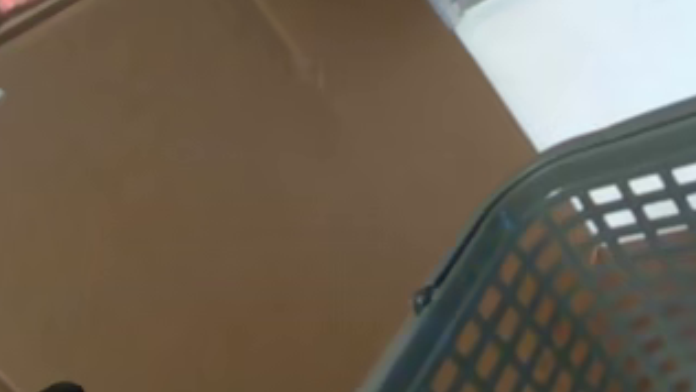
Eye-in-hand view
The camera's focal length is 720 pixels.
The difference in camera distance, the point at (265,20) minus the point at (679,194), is one hundred seventy-three millimetres.
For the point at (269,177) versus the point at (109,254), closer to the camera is the point at (109,254).
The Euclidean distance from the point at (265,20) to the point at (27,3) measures two hundred five millimetres.
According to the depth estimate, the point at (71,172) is five hundred twenty-one millimetres from the camera.
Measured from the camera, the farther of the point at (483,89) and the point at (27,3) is the point at (483,89).
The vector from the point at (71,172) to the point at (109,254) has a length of sixty-four millimetres.
